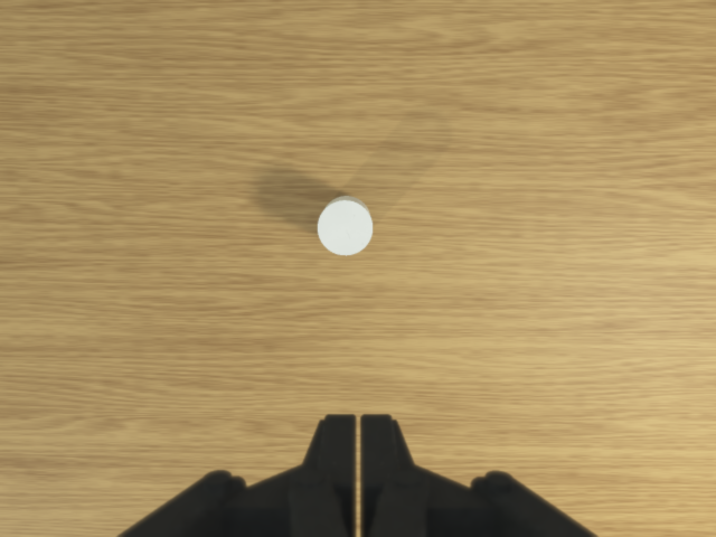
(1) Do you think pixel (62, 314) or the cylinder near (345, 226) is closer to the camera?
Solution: the cylinder near (345, 226)
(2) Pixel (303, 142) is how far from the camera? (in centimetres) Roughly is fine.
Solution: 35 centimetres
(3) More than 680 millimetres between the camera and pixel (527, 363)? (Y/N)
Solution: N
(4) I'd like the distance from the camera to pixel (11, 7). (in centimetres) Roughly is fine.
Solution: 34 centimetres
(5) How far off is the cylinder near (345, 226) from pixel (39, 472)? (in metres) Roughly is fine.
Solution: 0.29 metres
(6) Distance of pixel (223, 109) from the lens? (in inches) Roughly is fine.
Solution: 14 inches
